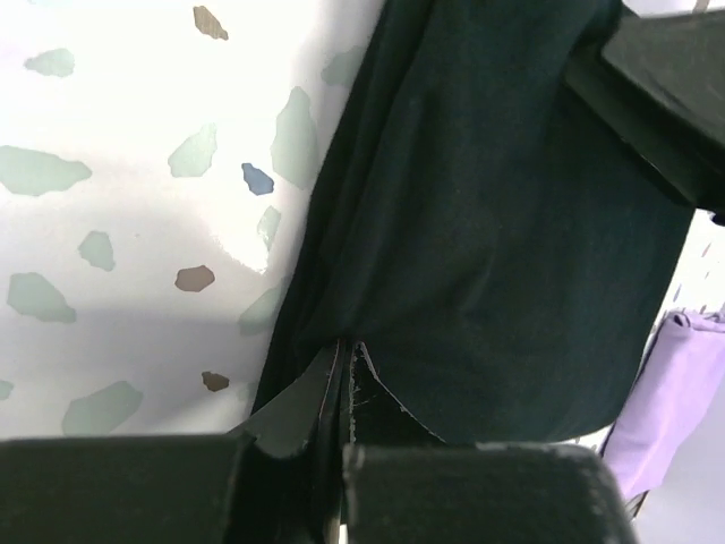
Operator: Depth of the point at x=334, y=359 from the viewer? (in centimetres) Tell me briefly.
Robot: Measured from the camera, the point at x=334, y=359 is 12.1 cm away.
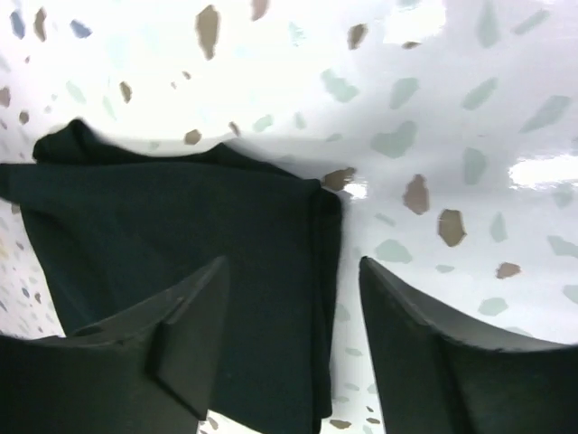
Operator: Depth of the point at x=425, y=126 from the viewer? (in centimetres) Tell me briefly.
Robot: Measured from the camera, the point at x=425, y=126 is 15.8 cm away.
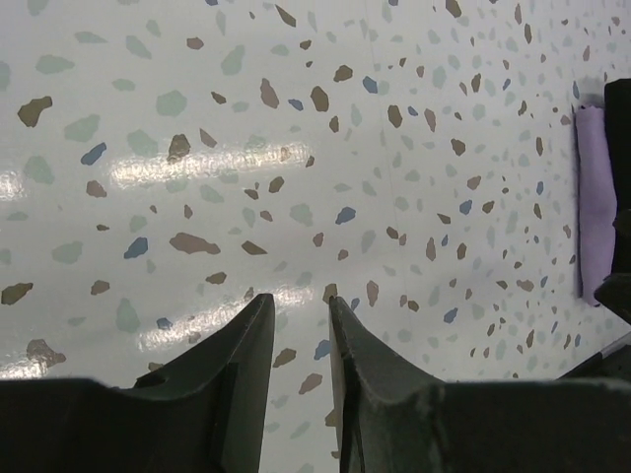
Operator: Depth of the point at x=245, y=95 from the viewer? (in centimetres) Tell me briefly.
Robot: Measured from the camera, the point at x=245, y=95 is 25.6 cm away.
